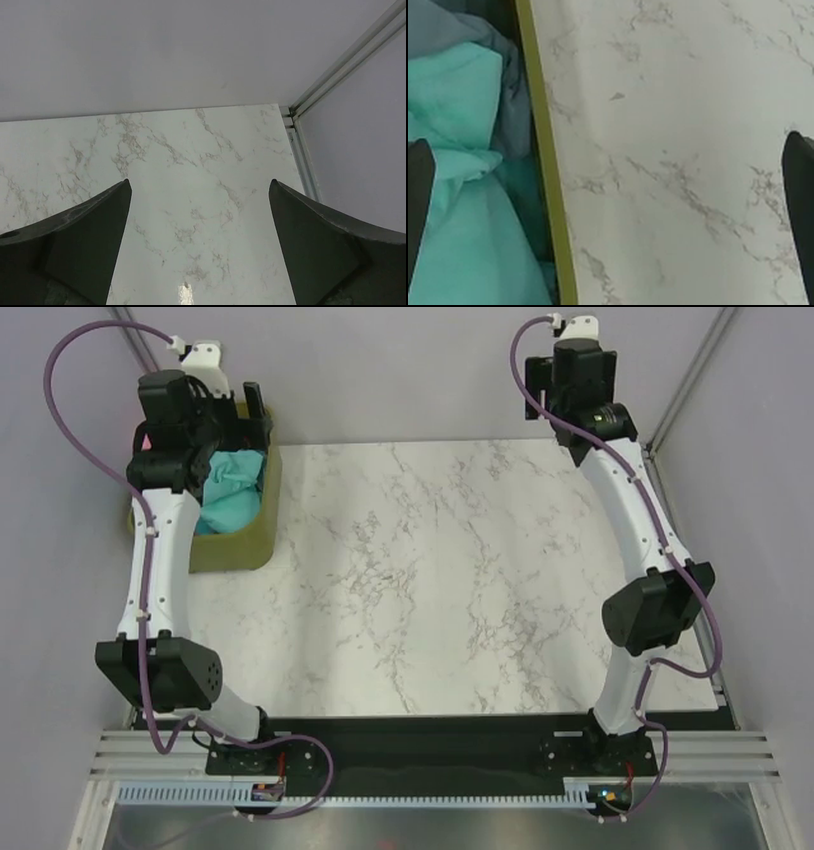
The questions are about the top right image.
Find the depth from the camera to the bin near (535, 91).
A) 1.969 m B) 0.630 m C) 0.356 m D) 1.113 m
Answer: C)
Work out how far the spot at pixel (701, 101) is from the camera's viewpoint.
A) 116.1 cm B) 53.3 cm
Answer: B)
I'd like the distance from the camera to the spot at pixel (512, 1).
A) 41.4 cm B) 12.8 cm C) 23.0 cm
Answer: A)
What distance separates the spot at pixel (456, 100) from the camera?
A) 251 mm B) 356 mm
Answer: B)
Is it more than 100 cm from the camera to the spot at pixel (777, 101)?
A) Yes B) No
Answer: B)
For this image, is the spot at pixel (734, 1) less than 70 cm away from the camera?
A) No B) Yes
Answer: B)
